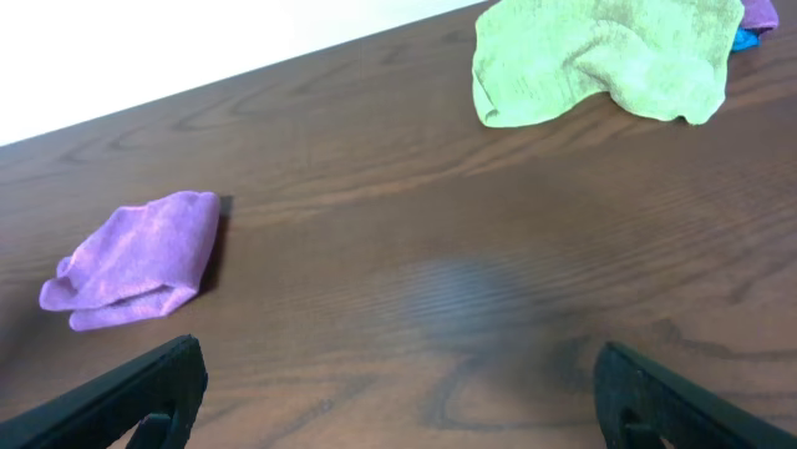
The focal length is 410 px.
After a 53 cm push forward along its pointing axis, is the end effector still shy of the green cloth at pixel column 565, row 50?
(1) Yes (2) No
2
Lateral offset, tool tip to the green cloth?
(1) 17.3 cm to the right (2) 17.3 cm to the left
1
